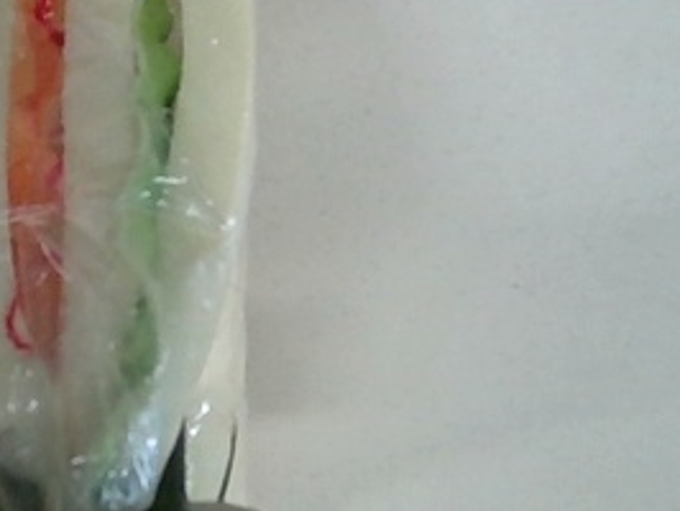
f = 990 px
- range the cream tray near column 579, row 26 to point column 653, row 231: 5.2 centimetres
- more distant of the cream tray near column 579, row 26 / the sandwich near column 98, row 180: The cream tray
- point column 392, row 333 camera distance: 23.7 centimetres
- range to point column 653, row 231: 23.8 centimetres
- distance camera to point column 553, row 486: 26.2 centimetres
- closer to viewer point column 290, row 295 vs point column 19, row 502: Point column 19, row 502
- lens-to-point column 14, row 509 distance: 12.0 centimetres
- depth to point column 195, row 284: 12.9 centimetres
